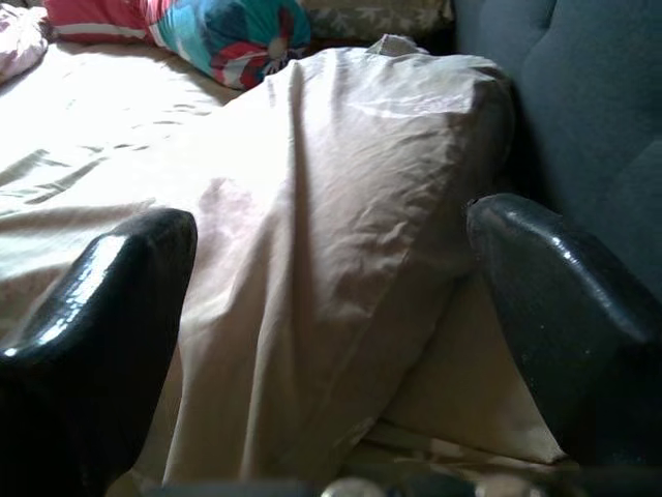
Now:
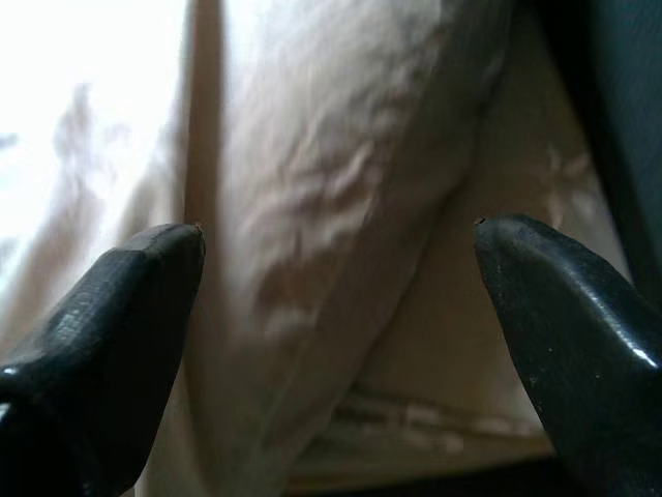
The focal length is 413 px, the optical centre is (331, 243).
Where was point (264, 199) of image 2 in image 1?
[340, 238]
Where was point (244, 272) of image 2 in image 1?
[327, 274]
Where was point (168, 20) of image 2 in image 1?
[272, 154]
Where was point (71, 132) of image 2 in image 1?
[209, 202]
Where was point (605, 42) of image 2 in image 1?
[557, 193]
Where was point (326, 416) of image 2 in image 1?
[368, 419]
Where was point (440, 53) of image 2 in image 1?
[446, 181]
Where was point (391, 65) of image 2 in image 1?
[417, 182]
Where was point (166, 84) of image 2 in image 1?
[273, 182]
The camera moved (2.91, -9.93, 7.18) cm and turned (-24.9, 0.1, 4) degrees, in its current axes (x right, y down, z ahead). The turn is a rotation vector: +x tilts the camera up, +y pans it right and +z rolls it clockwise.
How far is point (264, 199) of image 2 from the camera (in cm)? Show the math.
Match in image 1: (340, 238)
Lens distortion: small
Without the rotation = (340, 238) rotated by (24.9, -0.1, -4) degrees = (333, 45)
Disparity in y = 45 − 199 = -154 px
Pixels from centre = 45 − 243 = -198 px
Depth = (focal length × move down − pixels from centre × move ahead) ÷ disparity = (413 × (-9.93) − (-198) × 7.18) ÷ (-154) = (-4101.09 − (-1421.64)) ÷ (-154) = -2679.45 ÷ (-154) = 17.4 cm
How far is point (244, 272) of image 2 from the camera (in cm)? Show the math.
Match in image 1: (327, 274)
Lens distortion: small
Without the rotation = (327, 274) rotated by (24.9, -0.1, -4) degrees = (322, 88)
Disparity in y = 88 − 272 = -184 px
Pixels from centre = 88 − 243 = -155 px
Depth = (focal length × move down − pixels from centre × move ahead) ÷ disparity = (413 × (-9.93) − (-155) × 7.18) ÷ (-184) = (-4101.09 − (-1112.9)) ÷ (-184) = -2988.19 ÷ (-184) = 16.2 cm
